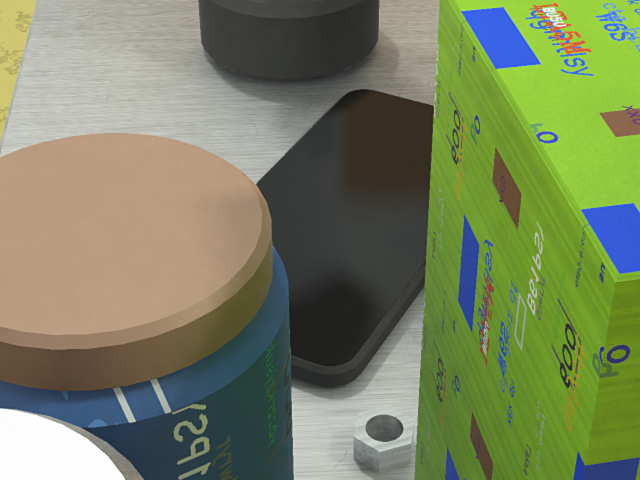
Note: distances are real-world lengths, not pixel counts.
Question: Any idea how far the spot at pixel column 13, row 435 is from the spot at pixel column 385, row 10?
Answer: 0.395 m

Question: Any idea how far the spot at pixel column 214, row 185 is from the spot at pixel column 439, row 358?
Answer: 0.064 m

Question: Any idea how far the spot at pixel column 35, row 186 is from the spot at pixel column 567, row 194?
Answer: 0.140 m

Question: What's farther from the viewpoint: the spot at pixel column 180, row 330 or the spot at pixel column 567, row 194?
Answer: the spot at pixel column 180, row 330

Question: distance from camera to the spot at pixel column 439, row 358?
Answer: 0.295 m

Question: So how far away from us is the spot at pixel column 35, row 186 in this picture?
Answer: 0.295 m

